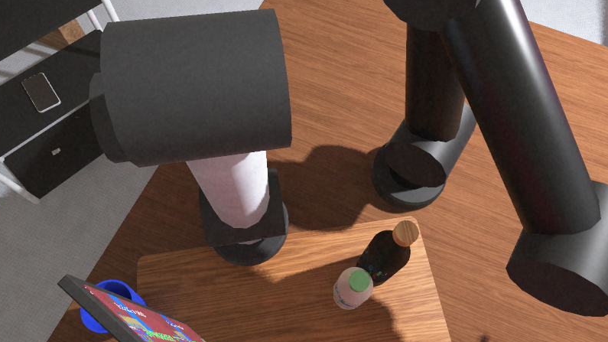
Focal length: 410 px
Q: the surface at (354, 90) vs the bottle at (388, 252), which is further away
A: The surface at (354, 90)
Q: So how far away from us is the surface at (546, 19) in this picture? Roughly is fine.
A: 196 centimeters
Q: How far from the camera would you say the surface at (278, 243) is? Roughly is fine.
A: 71 centimeters
Q: Work out how far the surface at (363, 101) is from the camera's viewpoint. Roughly is fine.
A: 88 centimeters
Q: I'm wondering how far the bottle at (388, 252) is from the surface at (424, 204). Roughly is fine.
A: 22 centimeters
Q: What's the depth to the surface at (446, 196)? Roughly is fine.
A: 79 centimeters
